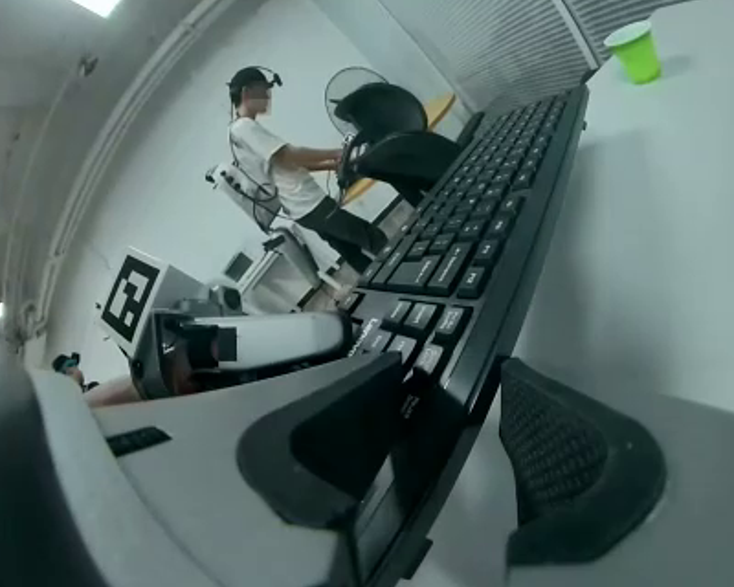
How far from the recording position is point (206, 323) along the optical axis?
169mm

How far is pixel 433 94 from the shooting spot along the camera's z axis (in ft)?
5.240

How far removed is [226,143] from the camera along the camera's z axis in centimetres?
245.2

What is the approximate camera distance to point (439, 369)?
10.8 cm

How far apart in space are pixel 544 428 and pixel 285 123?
2924 millimetres

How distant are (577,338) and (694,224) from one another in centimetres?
12.6

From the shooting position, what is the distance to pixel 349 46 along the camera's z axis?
1972 mm

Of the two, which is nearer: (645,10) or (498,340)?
(498,340)

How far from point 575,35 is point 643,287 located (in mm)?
892

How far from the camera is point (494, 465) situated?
0.562ft

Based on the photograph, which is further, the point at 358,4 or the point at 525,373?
the point at 358,4

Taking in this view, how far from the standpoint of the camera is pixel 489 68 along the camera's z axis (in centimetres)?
91.4

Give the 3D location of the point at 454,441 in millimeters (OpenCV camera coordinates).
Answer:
(28, 53, 94)

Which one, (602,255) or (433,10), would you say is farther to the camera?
(433,10)

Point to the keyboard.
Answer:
(485, 204)

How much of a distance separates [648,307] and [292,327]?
220mm

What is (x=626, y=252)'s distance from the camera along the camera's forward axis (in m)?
0.151

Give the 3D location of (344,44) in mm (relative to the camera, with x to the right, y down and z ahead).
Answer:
(-368, -2209, 1965)
